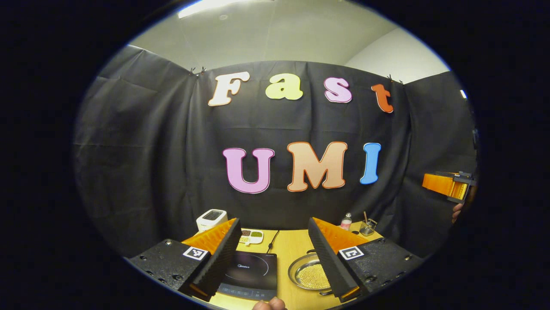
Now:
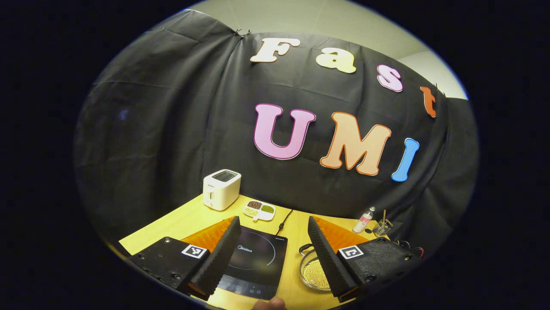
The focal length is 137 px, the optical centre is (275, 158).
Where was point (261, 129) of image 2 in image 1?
[232, 172]
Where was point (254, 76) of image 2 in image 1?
[215, 121]
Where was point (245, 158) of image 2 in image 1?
[226, 196]
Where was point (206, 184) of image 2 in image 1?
[199, 224]
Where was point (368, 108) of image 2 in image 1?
[319, 129]
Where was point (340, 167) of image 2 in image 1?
[307, 188]
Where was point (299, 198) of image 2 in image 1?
[281, 220]
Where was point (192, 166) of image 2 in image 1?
[183, 211]
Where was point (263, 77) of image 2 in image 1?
[223, 122]
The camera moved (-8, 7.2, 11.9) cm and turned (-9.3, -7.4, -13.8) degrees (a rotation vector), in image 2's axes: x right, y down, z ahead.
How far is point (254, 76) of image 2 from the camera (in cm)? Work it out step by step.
Same point in image 1: (215, 121)
Lens distortion: too large to triangulate
Estimated depth: about 66.0 cm
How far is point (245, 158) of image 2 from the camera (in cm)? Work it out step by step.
Same point in image 1: (226, 196)
Lens distortion: too large to triangulate
Estimated depth: about 73.8 cm
